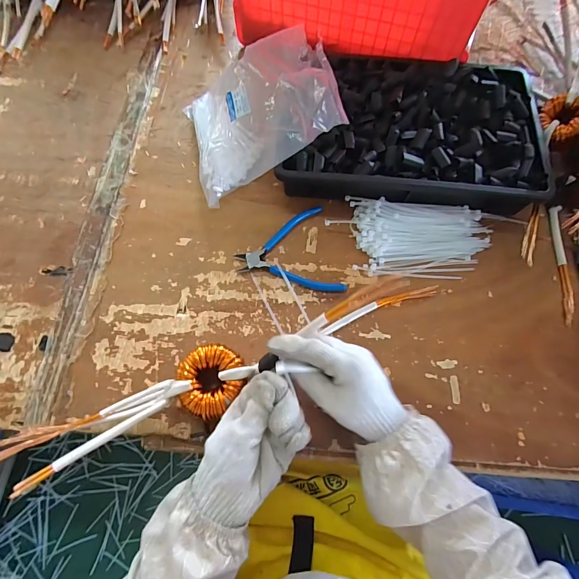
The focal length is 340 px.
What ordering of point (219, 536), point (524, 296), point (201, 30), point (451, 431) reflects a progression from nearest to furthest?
point (219, 536)
point (451, 431)
point (524, 296)
point (201, 30)

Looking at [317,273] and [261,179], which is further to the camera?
[261,179]

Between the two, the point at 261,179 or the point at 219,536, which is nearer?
the point at 219,536

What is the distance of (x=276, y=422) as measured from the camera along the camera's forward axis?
0.305 meters

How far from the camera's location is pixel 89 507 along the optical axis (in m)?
0.996

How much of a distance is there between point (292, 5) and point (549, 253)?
21.26 inches

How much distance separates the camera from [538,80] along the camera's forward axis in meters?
0.614

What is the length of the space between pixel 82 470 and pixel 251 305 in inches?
37.54

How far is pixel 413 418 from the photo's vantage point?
0.337 meters

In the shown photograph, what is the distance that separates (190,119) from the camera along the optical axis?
56.1 centimetres

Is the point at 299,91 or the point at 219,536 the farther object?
the point at 299,91

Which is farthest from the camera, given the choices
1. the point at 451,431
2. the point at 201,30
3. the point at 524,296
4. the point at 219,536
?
the point at 201,30

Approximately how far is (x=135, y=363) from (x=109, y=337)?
0.048 meters

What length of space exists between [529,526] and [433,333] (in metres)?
0.989

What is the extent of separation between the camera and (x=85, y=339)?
0.426 metres

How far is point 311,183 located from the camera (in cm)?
47.5

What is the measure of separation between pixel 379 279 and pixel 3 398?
47.8 centimetres

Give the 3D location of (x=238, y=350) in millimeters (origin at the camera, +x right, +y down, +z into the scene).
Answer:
(-64, 76, 429)

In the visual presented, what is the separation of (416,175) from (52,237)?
0.506m

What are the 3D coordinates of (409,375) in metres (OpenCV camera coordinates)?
(0.147, 0.105, 0.420)

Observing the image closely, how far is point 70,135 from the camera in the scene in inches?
21.54

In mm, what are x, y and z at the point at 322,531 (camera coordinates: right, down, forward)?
(38, 281, 399)

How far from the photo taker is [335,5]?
20.61 inches
